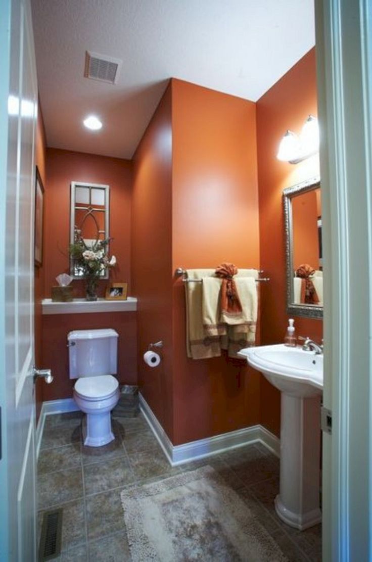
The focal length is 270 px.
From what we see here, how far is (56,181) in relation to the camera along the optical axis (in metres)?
2.79

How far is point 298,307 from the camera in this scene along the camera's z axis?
1.73 m

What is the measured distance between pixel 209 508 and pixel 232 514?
128 millimetres

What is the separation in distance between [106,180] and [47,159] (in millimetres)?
609

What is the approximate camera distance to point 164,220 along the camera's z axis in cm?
196

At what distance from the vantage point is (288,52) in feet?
5.44

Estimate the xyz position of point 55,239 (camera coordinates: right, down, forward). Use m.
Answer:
(-1.37, -0.43, 2.79)

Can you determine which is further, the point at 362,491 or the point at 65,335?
the point at 65,335

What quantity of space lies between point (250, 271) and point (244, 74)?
4.47 feet

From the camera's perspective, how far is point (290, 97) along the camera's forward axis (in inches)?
70.5

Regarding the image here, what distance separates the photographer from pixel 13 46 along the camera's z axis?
0.57 m

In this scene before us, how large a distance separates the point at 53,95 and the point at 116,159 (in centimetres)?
105

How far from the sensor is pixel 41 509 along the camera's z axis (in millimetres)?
1473

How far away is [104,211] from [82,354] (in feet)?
5.08

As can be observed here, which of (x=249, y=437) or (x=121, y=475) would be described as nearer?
(x=121, y=475)

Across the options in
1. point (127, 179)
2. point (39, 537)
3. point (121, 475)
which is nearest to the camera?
point (39, 537)

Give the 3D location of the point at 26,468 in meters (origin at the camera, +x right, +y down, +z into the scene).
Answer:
(-0.47, 0.55, 0.78)

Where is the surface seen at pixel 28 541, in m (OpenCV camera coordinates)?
(-0.46, 0.77, 0.78)

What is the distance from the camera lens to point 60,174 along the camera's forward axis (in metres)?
2.81

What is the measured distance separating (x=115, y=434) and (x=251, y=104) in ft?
9.56

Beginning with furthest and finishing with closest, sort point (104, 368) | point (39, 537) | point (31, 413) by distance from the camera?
point (104, 368)
point (39, 537)
point (31, 413)

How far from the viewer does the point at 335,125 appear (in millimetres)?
579

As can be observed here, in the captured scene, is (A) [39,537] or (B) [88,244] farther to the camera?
(B) [88,244]
